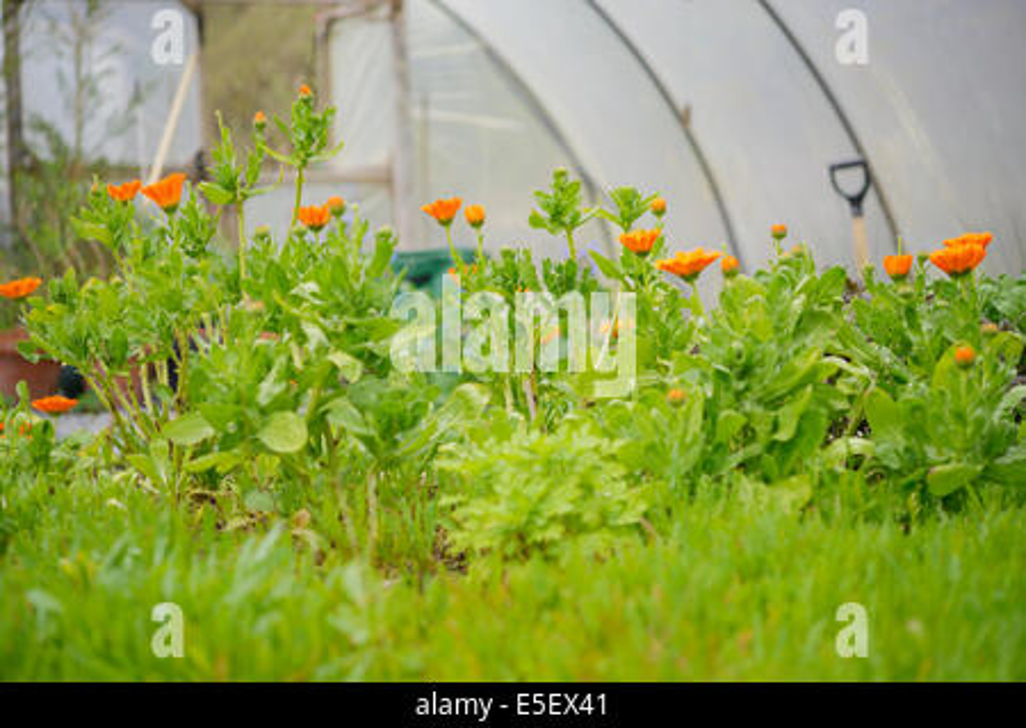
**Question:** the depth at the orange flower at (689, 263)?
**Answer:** 47.2 in

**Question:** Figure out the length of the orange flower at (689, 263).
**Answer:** 2.4 in

